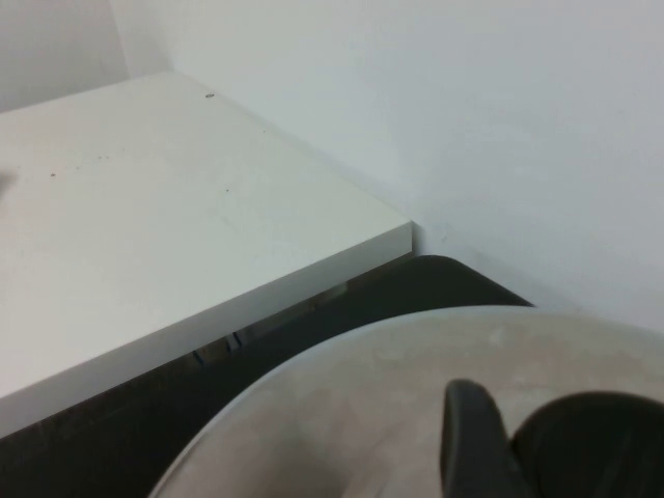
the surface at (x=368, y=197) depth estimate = 606 mm
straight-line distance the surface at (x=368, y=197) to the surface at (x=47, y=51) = 737 mm
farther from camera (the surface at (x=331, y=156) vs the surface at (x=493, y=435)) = the surface at (x=331, y=156)
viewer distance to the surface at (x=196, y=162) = 693 mm
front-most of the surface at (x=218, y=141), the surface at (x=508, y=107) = the surface at (x=508, y=107)
